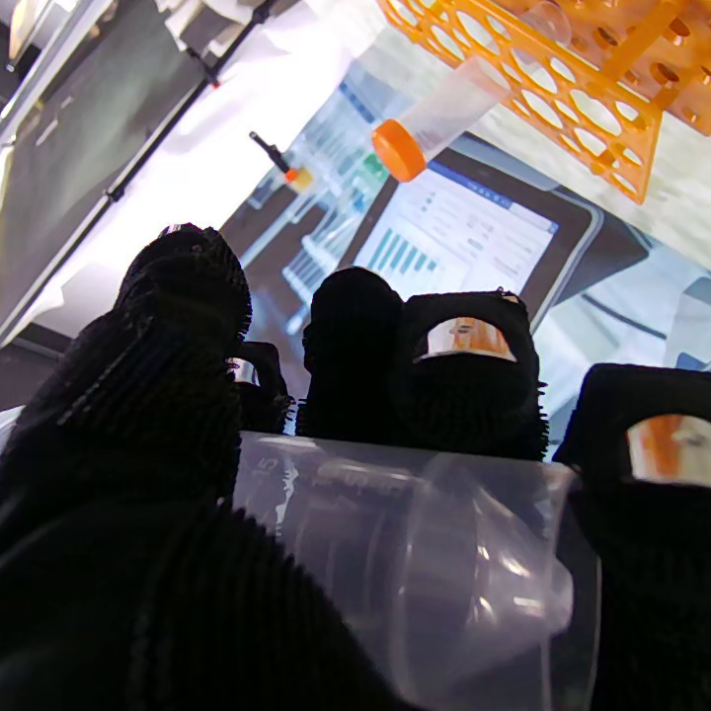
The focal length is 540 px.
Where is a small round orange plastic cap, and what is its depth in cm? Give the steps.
Pixel: (398, 149)
Edge pixels: (378, 126), (417, 175)
Apparent span = √((417 − 378)² + (175 − 126)²) = 63 px
True span ≈ 3.3 cm
Distance from the camera = focal length × true span / apparent span = 540 × 3.3 / 63 = 28.3 cm
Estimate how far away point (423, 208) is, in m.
0.87
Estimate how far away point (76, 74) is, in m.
2.24
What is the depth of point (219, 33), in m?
1.41
